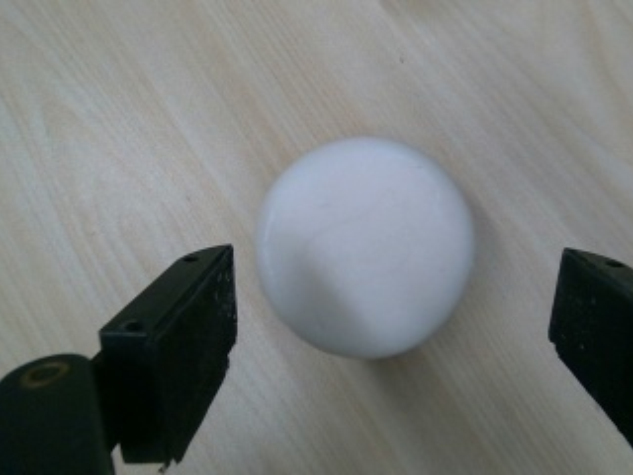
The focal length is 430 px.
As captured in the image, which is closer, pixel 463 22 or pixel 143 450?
pixel 143 450

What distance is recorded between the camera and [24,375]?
0.066 meters

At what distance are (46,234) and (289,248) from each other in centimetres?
10.2

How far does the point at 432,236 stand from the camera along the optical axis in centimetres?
11.9

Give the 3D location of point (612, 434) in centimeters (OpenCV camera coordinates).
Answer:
(10.4, 6.9, 14.2)

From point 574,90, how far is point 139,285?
0.174 m

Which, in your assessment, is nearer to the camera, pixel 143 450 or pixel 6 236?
pixel 143 450

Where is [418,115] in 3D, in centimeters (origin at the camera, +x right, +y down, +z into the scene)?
(3.8, -4.4, 15.5)

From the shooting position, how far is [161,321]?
2.73 inches

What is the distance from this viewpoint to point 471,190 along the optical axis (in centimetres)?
15.1

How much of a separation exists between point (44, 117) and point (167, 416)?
146 mm

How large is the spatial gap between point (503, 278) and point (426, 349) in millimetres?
37

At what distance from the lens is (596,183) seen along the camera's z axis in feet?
0.481

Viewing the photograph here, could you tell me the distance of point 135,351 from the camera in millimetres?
66

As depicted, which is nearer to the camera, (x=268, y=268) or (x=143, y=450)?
(x=143, y=450)

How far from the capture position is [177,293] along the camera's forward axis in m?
0.077

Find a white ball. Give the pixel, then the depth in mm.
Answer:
[364, 246], 120 mm

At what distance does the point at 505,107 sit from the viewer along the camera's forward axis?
0.152m
